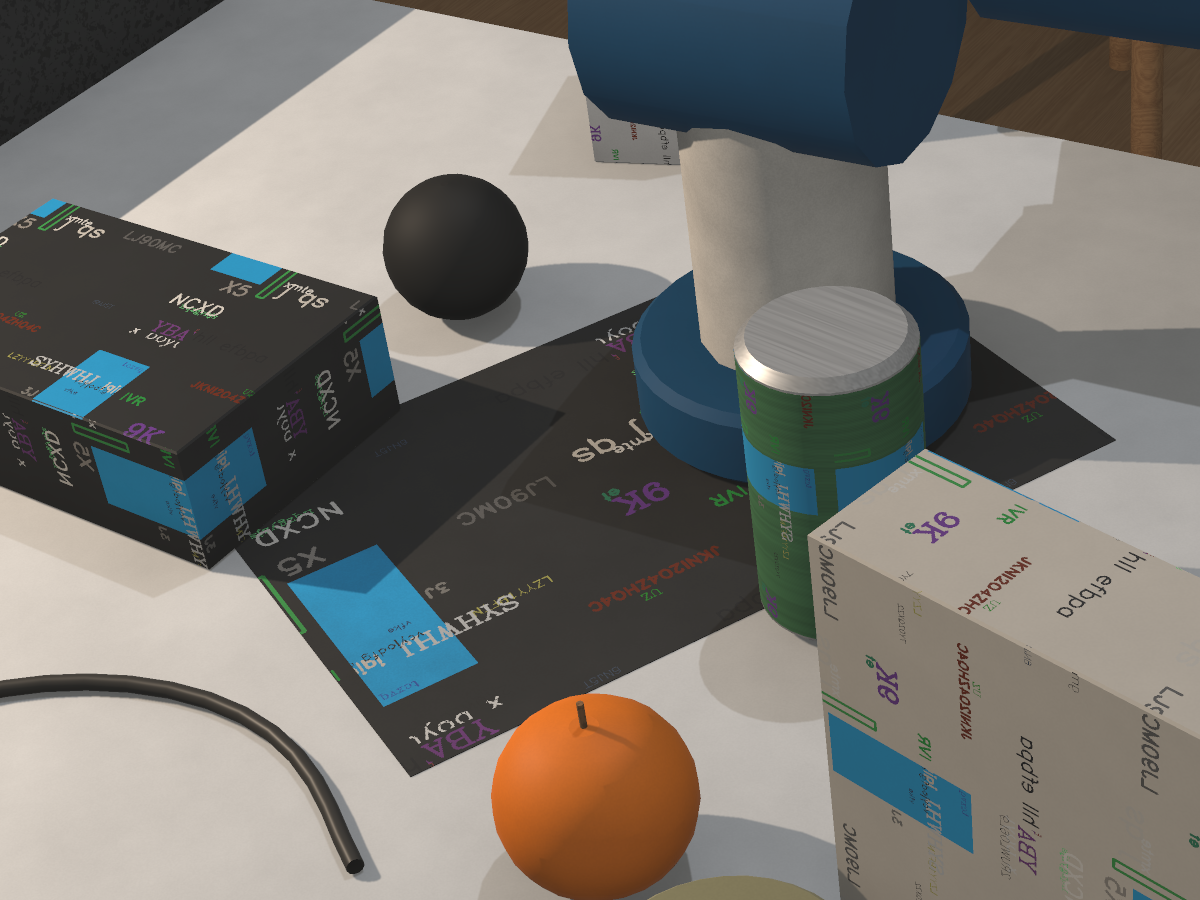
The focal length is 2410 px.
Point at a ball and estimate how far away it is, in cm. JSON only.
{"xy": [455, 247], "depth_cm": 106.9}
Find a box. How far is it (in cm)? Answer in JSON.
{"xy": [175, 379], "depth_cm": 99.2}
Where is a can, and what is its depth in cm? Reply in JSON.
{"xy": [821, 423], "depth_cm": 83.6}
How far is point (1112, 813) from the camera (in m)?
0.660
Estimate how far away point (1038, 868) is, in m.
0.700
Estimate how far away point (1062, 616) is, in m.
0.660
